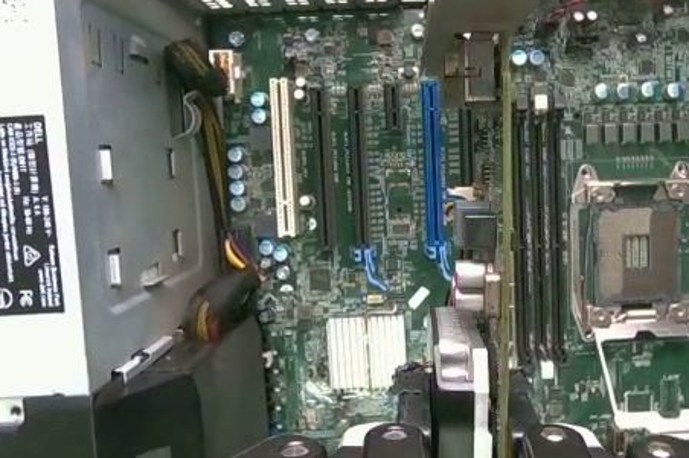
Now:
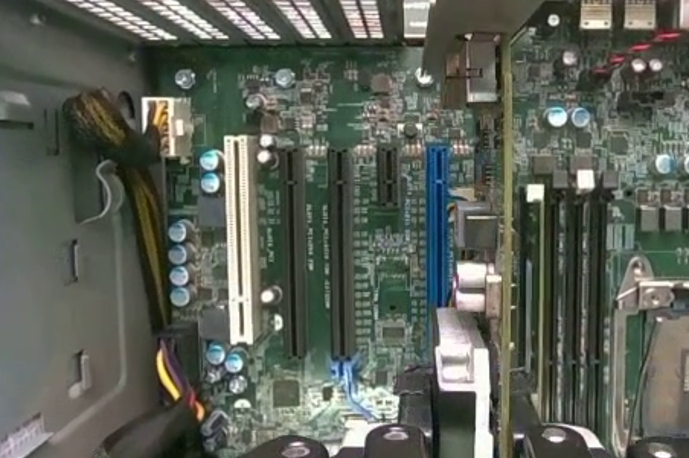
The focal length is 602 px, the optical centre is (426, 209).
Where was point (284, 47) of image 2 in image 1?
[310, 12]
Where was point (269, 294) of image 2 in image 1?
[305, 199]
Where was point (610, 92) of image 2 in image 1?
[559, 38]
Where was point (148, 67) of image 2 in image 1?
[208, 31]
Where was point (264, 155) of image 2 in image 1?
[299, 93]
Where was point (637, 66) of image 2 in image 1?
[578, 16]
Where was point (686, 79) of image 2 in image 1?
[618, 27]
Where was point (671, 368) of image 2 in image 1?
[615, 250]
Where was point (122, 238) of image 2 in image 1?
[197, 156]
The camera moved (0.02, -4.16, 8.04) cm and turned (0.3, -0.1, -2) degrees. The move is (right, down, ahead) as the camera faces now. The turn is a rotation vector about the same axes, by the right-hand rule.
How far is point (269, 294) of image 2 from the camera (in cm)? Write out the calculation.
Same point in image 1: (305, 199)
Lens distortion: small
Without the rotation = (305, 199) rotated by (-0.3, 0.1, 2) degrees = (306, 198)
Shift in y = 198 - 294 = -96 px
Pixels from centre = 198 - 209 = -11 px
Depth = (focal length · move down - pixels from centre · move ahead) / shift = (602 · (-4.16) - (-11) · 8.04) / (-96) = (-2504.32 - (-88.44)) / (-96) = -2415.88 / (-96) = 25.2 cm
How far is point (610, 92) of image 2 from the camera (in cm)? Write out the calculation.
Same point in image 1: (559, 38)
Lens distortion: small
Without the rotation = (559, 38) rotated by (-0.3, 0.1, 2) degrees = (566, 46)
Shift in y = 46 - 92 = -46 px
Pixels from centre = 46 - 209 = -163 px
Depth = (focal length · move down - pixels from centre · move ahead) / shift = (602 · (-4.16) - (-163) · 8.04) / (-46) = (-2504.32 - (-1310.52)) / (-46) = -1193.8 / (-46) = 26.0 cm
